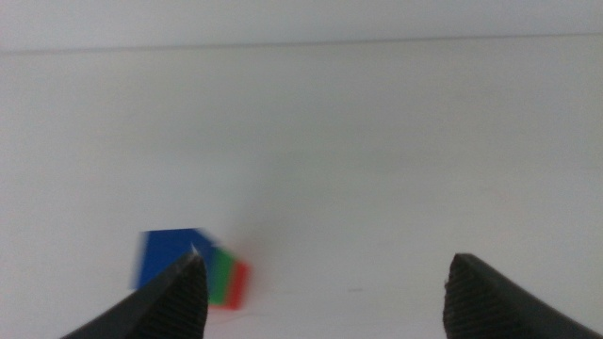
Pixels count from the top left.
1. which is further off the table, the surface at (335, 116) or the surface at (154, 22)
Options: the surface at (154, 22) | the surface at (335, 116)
the surface at (154, 22)
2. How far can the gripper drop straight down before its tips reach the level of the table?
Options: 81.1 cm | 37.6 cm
37.6 cm
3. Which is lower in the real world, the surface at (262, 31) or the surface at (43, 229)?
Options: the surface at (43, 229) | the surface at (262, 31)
the surface at (43, 229)
